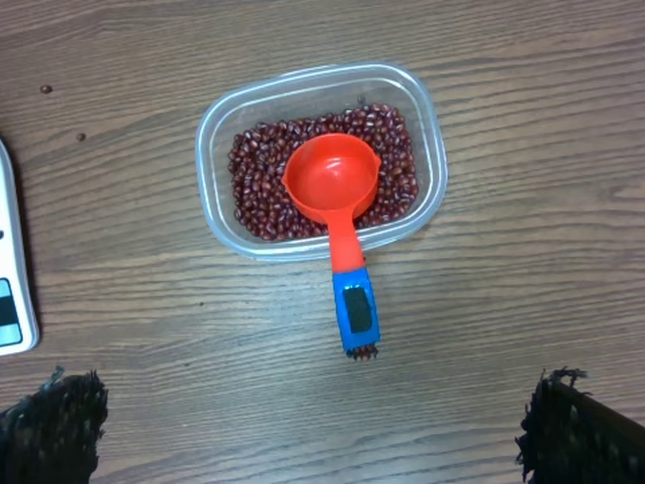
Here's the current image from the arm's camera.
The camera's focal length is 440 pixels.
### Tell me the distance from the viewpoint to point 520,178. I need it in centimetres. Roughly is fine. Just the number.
34

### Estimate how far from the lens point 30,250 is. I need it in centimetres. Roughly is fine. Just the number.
37

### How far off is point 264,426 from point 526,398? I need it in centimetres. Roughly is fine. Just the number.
20

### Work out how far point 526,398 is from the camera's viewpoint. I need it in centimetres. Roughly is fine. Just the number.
33

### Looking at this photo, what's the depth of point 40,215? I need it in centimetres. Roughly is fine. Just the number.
37

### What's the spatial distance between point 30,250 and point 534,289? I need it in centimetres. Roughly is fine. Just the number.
42

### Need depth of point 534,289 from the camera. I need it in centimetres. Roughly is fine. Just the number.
33

